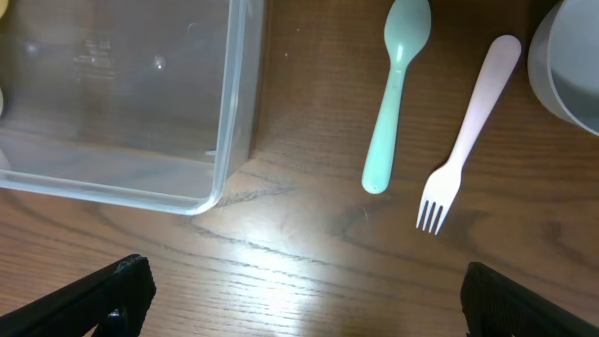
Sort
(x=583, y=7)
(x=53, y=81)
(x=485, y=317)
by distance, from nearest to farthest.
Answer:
(x=485, y=317), (x=583, y=7), (x=53, y=81)

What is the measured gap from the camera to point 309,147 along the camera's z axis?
0.892 feet

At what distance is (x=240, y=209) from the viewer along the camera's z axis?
28.8 centimetres

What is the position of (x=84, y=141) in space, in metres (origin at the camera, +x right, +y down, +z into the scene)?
(-0.196, -0.025, 0.295)

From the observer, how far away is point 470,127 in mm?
247

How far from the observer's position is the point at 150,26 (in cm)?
26.9

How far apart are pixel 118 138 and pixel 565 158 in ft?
1.22

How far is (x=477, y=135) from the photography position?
9.75 inches

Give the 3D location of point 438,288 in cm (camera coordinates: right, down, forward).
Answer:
(12.0, 10.4, 27.9)

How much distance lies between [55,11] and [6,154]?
14.3 cm

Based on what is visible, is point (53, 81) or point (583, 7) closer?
point (583, 7)

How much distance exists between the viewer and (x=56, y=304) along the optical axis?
0.210ft

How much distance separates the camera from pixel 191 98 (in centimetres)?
27.6

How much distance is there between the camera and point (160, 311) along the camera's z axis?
316 millimetres

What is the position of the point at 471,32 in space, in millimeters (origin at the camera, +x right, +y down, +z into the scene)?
(130, -103, 242)

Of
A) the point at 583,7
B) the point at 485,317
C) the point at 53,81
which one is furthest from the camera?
the point at 53,81

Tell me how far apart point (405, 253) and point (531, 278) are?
106 mm

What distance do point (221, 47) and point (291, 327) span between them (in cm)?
25.7

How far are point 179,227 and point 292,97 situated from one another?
6.16 inches

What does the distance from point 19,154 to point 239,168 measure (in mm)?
214

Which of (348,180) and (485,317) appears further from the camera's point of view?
(348,180)

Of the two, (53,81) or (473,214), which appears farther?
(53,81)

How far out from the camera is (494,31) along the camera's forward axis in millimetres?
240
